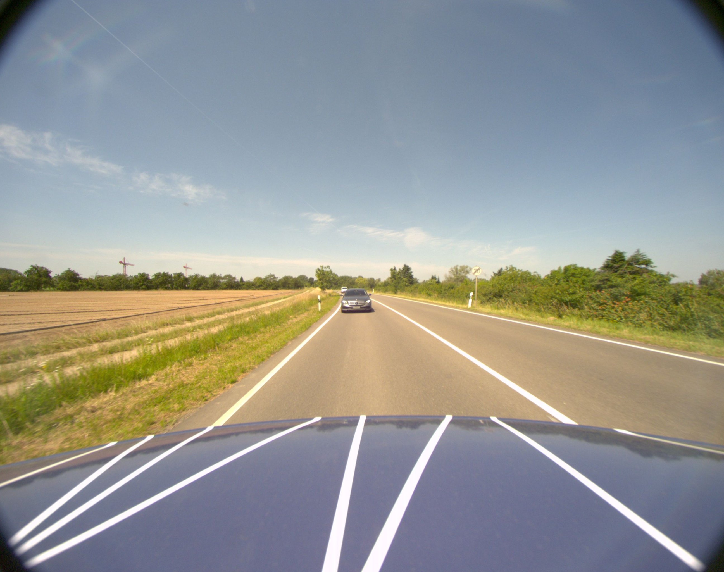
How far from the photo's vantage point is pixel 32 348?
7.26 meters

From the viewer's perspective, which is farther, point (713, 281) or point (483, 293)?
point (483, 293)

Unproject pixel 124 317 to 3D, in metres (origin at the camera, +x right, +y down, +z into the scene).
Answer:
(-13.95, 1.65, 14.82)

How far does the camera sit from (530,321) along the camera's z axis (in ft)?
35.7

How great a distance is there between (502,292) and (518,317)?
5334 millimetres

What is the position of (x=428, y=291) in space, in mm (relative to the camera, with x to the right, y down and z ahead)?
(8761, 396, 34028)

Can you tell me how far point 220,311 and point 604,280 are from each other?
58.5m

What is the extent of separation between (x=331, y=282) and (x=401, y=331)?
138 ft

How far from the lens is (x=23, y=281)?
65.8m

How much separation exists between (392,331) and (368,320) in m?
3.10

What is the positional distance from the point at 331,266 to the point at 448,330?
4187cm

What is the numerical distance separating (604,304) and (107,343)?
18542 mm

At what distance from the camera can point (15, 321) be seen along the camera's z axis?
13.6 m

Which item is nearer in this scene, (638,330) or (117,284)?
(638,330)

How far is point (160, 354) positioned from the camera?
587 cm

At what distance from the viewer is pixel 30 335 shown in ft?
31.5

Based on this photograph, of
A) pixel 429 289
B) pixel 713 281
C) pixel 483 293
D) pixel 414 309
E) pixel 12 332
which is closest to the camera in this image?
pixel 713 281

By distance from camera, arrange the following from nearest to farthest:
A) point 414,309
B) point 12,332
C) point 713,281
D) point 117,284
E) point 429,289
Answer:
point 713,281 < point 12,332 < point 414,309 < point 429,289 < point 117,284

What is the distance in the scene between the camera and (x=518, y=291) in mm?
16220

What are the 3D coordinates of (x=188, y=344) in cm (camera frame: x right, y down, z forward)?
(-463, 148, 672)

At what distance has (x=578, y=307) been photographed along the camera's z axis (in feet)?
41.1

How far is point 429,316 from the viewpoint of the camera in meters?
13.3

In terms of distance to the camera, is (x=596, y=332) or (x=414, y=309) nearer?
(x=596, y=332)
